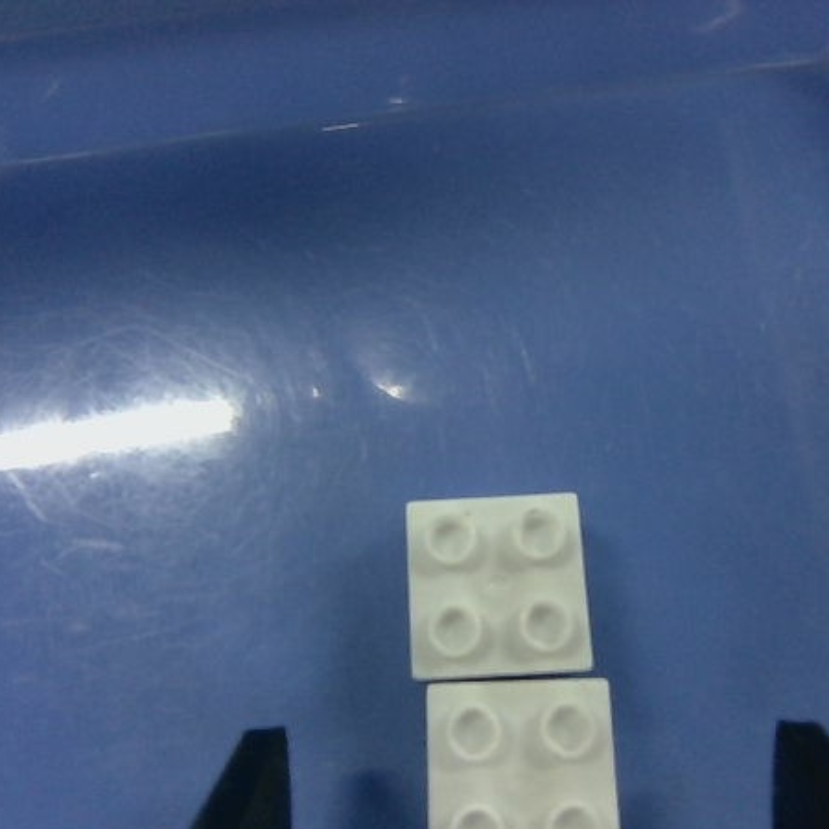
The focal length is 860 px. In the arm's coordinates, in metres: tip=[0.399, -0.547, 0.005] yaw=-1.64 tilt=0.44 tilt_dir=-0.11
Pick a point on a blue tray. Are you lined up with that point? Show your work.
Blue tray: pixel (695, 266)
Where the gripper would land: (527, 750)
Offset right in the image ≈ 0.043 m
Offset up in the image ≈ 0.102 m
Image right, in the arm's axes = (cos(yaw), sin(yaw)) = (cos(-1.64), sin(-1.64)) = (-0.069, -0.998)
Image up, in the arm's axes = (-sin(yaw), cos(yaw)) = (0.998, -0.069)
Move = offset right × image right + offset up × image up = 0.043 × (-0.069, -0.998) + 0.102 × (0.998, -0.069) = (0.099, -0.050) m
Target = tip + move = (0.399, -0.547) + (0.099, -0.050) = (0.498, -0.597) m
Distance to move = √(0.099² + (-0.050)²) = 0.111 m
Lined up (within 0.02 m)? 0.111 ≥ 0.02, so no
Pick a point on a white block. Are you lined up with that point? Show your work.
White block: pixel (520, 750)
Where the gripper would land: (527, 750)
Offset right in the image ≈ -0.002 m
Offset up in the image ≈ 0.000 m
Image right, in the arm's axes = (cos(yaw), sin(yaw)) = (cos(-1.64), sin(-1.64)) = (-0.069, -0.998)
Image up, in the arm's axes = (-sin(yaw), cos(yaw)) = (0.998, -0.069)
Move = offset right × image right + offset up × image up = -0.002 × (-0.069, -0.998) + 0.000 × (0.998, -0.069) = (0.000, 0.002) m
Target = tip + move = (0.399, -0.547) + (0.000, 0.002) = (0.399, -0.545) m
Distance to move = √(0.000² + 0.002²) = 0.002 m
Lined up (within 0.02 m)? 0.002 < 0.02, so yes
